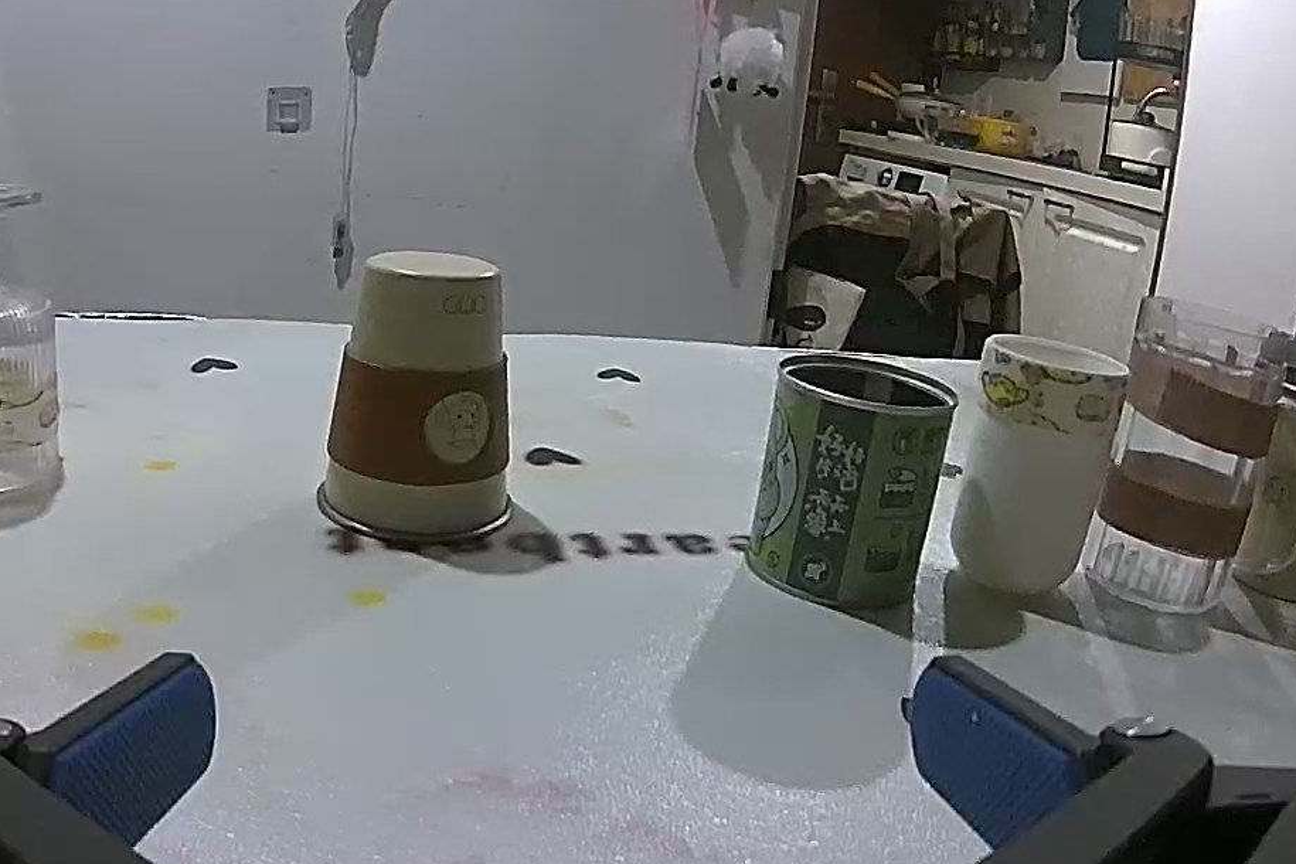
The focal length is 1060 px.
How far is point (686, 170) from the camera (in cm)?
133.2
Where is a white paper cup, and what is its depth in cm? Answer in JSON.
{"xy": [1048, 402], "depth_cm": 37.7}
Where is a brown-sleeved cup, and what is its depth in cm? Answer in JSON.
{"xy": [419, 429], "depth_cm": 40.0}
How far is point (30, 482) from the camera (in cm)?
40.7
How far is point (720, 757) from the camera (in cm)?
29.1
